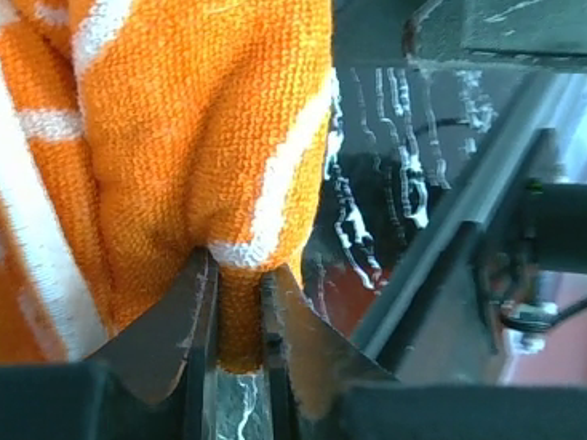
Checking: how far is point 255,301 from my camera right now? It's 13.1 centimetres away.
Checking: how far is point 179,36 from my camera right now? It's 11.3 centimetres away.
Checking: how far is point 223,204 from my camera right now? It's 12.3 centimetres away.
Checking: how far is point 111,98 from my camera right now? It's 11.4 centimetres away.
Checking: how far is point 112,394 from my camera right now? It's 4.1 centimetres away.
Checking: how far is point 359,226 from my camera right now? It's 27.6 centimetres away.
